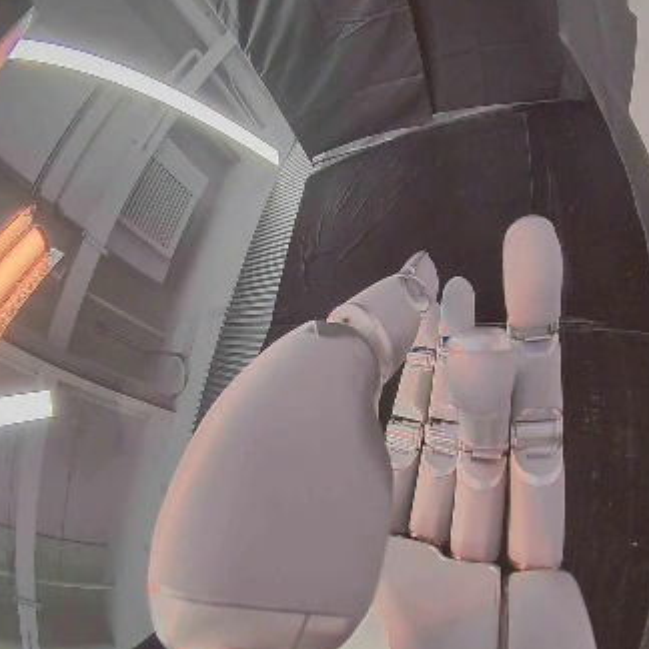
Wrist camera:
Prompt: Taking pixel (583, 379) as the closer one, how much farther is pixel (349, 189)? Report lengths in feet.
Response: About 2.3 feet

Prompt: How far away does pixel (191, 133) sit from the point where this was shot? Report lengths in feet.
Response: About 5.6 feet

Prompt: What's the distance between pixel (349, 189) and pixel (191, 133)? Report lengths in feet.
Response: About 4.5 feet

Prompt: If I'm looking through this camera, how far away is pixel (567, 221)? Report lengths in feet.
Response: About 1.9 feet

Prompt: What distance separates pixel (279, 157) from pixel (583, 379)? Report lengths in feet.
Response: About 6.0 feet

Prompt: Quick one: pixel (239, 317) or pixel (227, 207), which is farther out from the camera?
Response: Pixel (227, 207)

